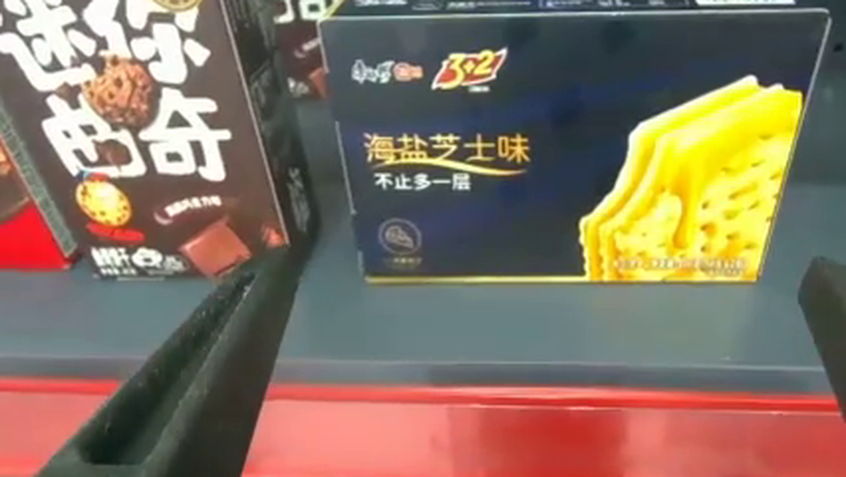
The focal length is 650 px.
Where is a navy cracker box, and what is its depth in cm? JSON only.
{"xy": [576, 148], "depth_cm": 23.0}
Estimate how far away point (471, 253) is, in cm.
26.2
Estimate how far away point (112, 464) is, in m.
0.081
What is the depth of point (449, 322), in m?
0.252
